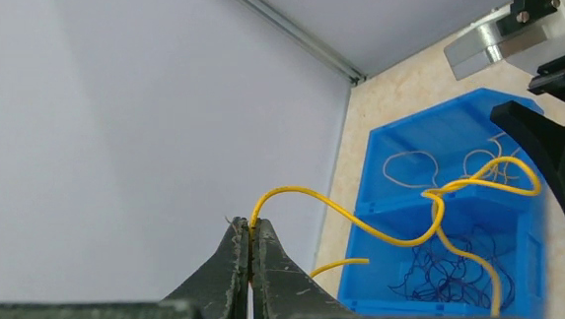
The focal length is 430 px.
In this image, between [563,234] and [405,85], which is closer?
[563,234]

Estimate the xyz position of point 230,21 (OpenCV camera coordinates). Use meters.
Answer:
(-0.119, -0.310, 0.960)

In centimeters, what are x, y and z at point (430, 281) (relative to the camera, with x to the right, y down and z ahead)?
(21.8, 18.1, 64.0)

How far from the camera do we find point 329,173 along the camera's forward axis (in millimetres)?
1011

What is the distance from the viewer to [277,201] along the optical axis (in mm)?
908

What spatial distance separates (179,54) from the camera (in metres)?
0.859

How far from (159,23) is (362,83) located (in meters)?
0.502

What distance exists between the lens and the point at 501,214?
0.543 meters

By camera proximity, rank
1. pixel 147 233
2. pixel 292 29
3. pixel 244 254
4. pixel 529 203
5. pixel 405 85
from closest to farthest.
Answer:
1. pixel 244 254
2. pixel 529 203
3. pixel 147 233
4. pixel 405 85
5. pixel 292 29

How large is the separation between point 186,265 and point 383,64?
2.246 ft

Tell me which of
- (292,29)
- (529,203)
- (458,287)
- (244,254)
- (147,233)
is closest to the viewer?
(244,254)

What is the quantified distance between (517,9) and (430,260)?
497 mm

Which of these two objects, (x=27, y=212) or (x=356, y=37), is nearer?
(x=27, y=212)

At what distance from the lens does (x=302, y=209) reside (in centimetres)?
93.5

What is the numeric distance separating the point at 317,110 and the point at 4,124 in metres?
0.661

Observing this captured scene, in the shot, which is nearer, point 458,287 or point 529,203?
point 529,203

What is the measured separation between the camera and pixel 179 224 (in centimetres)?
76.6

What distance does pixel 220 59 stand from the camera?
91.7 centimetres

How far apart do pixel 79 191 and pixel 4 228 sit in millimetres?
122

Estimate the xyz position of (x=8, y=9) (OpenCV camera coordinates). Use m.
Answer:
(-0.460, -0.252, 0.686)

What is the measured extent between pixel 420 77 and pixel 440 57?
52 mm

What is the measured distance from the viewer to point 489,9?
0.891 metres

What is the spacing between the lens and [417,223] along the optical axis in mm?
641
